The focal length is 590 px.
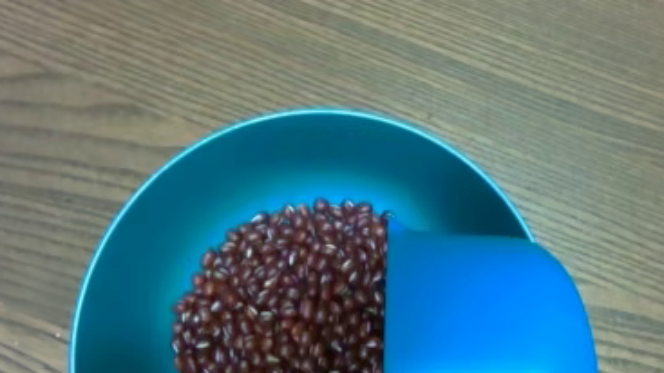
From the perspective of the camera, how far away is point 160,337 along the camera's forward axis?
0.25 meters

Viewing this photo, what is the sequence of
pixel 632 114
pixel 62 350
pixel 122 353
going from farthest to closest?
pixel 632 114
pixel 62 350
pixel 122 353

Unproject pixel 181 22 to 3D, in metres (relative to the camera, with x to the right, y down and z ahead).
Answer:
(-0.081, -0.090, 0.344)

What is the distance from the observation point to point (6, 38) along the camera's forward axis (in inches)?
13.48

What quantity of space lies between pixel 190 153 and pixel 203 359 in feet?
0.29

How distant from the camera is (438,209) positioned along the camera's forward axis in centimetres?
24.7

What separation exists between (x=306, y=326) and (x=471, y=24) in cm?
20.5

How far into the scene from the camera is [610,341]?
0.965 ft

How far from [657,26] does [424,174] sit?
0.21m

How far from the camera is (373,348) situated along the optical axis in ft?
0.78

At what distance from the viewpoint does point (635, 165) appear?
319mm

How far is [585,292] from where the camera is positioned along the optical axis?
0.987 ft

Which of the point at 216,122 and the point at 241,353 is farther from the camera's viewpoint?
the point at 216,122

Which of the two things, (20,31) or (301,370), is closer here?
(301,370)

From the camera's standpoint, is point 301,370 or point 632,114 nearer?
point 301,370

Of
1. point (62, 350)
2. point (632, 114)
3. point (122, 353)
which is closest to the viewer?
point (122, 353)

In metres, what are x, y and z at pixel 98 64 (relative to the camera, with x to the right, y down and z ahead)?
(-0.124, -0.065, 0.338)

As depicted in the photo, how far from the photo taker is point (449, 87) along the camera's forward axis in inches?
13.08

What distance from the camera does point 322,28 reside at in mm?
343

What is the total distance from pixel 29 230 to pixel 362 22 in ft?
0.68

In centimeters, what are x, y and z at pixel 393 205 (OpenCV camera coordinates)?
(2.8, 0.9, 26.3)

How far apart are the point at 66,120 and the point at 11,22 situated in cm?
6.4

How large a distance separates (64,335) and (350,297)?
0.15 m
